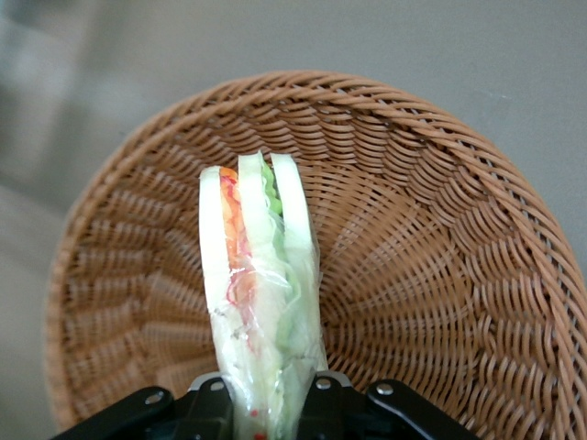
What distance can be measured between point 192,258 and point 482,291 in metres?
0.184

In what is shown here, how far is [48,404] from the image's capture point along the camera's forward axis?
279 millimetres

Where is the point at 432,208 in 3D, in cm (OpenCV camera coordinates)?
(8.2, -1.0, 21.3)

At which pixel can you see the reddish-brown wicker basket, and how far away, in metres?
(440, 266), 0.213 metres

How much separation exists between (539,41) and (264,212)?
20.9 centimetres

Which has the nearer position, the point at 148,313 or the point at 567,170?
the point at 567,170

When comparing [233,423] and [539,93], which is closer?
[233,423]

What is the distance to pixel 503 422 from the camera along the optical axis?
7.42 inches

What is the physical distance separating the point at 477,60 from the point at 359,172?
103 millimetres

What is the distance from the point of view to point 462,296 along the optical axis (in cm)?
21.2

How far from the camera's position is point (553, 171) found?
216 mm

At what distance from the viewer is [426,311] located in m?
0.215

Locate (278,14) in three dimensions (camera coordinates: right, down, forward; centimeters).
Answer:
(-1.2, -14.7, 24.6)

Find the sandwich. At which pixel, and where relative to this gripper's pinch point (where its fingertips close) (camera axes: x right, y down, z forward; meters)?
(260, 283), offset (-0.001, -0.031, -0.035)

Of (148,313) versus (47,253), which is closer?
(148,313)

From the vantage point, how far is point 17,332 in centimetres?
28.4

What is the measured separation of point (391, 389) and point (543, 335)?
11.1 cm

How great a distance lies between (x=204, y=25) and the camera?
0.256 m

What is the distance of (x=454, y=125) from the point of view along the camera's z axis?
0.169 m
